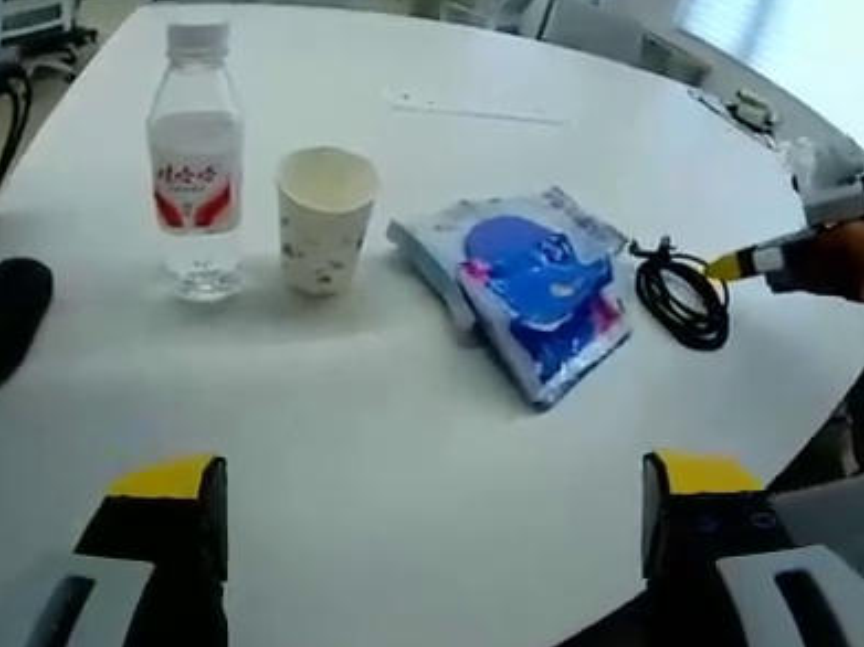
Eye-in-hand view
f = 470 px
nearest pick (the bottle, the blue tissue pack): The bottle
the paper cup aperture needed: 2.0 inches
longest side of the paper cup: 3.7 inches
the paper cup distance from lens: 10.9 inches
